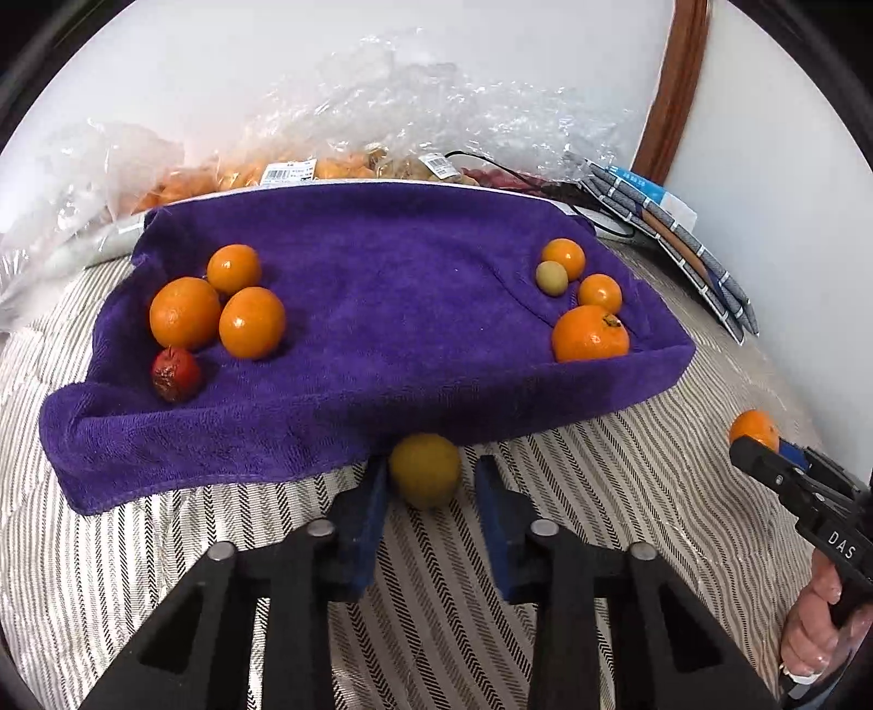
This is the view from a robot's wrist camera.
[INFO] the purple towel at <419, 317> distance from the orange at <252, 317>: 9 centimetres.
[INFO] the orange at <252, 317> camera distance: 13 centimetres.
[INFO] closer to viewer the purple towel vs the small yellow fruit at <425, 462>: The small yellow fruit.
